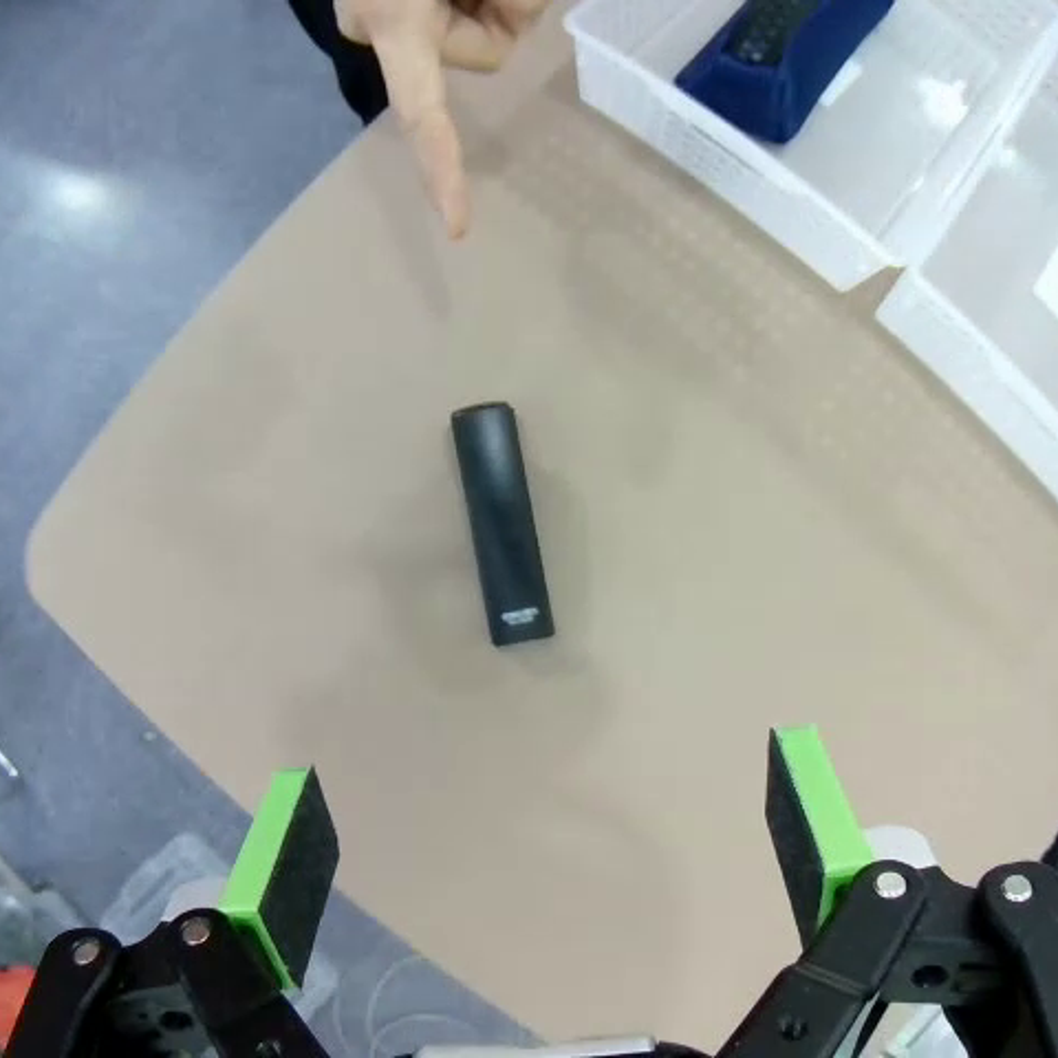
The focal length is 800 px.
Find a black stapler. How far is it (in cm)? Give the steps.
Pixel: (503, 527)
Edges: (479, 403), (523, 642)
Size in pixels = √((523 − 479)² + (642 − 403)²) = 243 px
True size ≈ 11.1 cm
Depth = focal length × true size ÷ size in pixels = 800 × 11.1 ÷ 243 = 36.5 cm
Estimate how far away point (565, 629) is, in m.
0.404
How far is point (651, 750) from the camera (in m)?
0.399
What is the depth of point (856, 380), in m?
0.407
